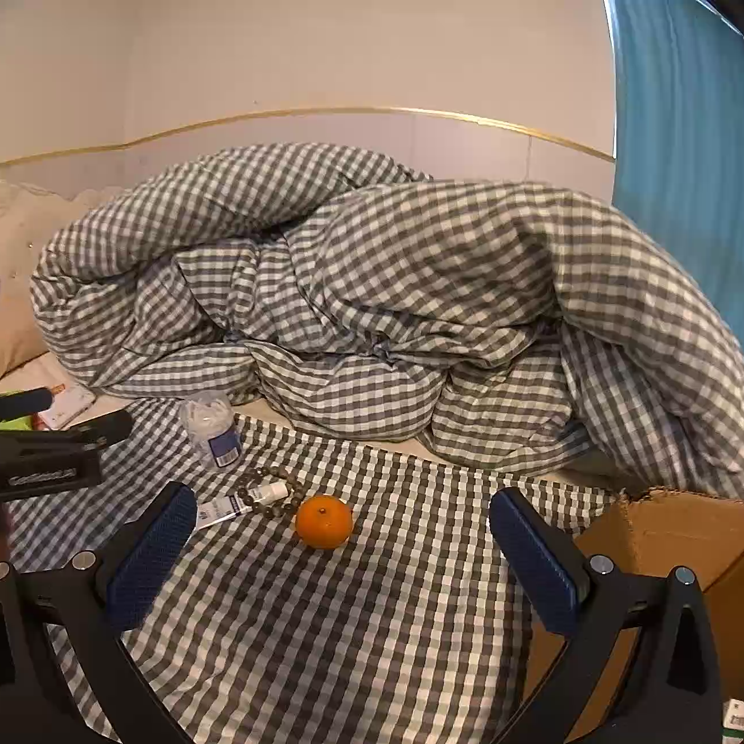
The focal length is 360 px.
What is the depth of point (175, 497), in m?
0.10
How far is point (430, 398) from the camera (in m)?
0.42
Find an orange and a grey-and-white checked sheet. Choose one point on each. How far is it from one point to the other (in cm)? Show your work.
Orange: pixel (323, 518), depth ≈ 31.7 cm
Grey-and-white checked sheet: pixel (511, 327), depth ≈ 36.6 cm
Offset across the image ≈ 28.2 cm
Depth offset = 36.6 - 31.7 = 4.9 cm
Straight-line distance = √(offset across the image² + depth offset²) = √(28.2² + 4.9²) = 28.6 cm
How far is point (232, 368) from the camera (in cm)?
46.9
